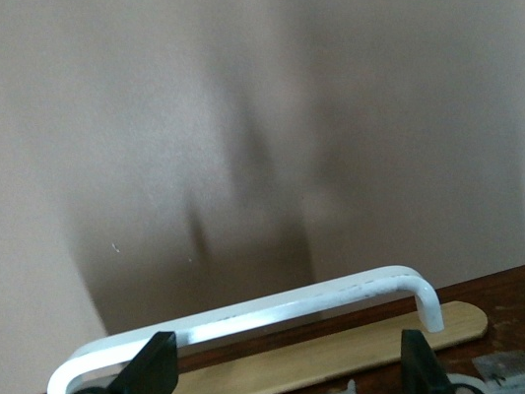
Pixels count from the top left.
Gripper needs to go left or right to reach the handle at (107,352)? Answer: The answer is left.
